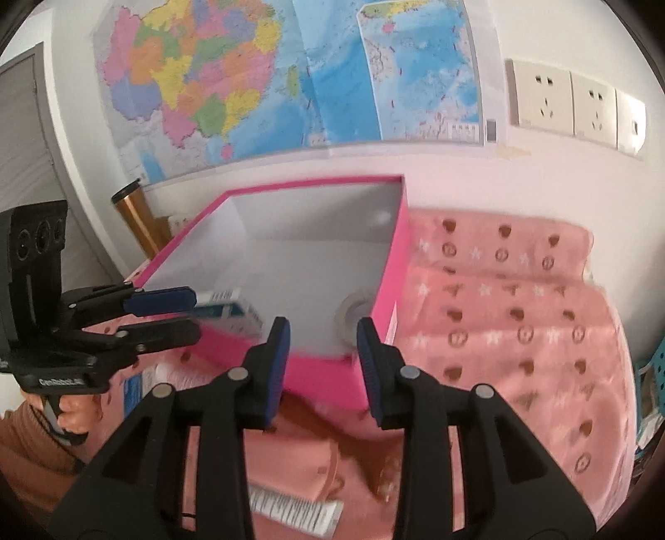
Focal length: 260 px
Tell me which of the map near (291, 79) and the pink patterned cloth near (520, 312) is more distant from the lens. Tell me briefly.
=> The farther one is the map.
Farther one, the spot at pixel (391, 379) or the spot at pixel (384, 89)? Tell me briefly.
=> the spot at pixel (384, 89)
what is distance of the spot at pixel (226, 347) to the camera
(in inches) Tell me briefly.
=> Close to 7.5 in.
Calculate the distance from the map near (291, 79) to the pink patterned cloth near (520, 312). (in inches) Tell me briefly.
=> My estimate is 16.1 in.
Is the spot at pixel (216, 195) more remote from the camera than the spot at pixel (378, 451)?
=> yep
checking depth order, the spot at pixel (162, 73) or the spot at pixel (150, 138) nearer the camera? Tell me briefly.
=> The nearer one is the spot at pixel (162, 73).
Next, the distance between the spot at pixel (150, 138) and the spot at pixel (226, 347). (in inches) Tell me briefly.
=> It comes to 22.5 in.
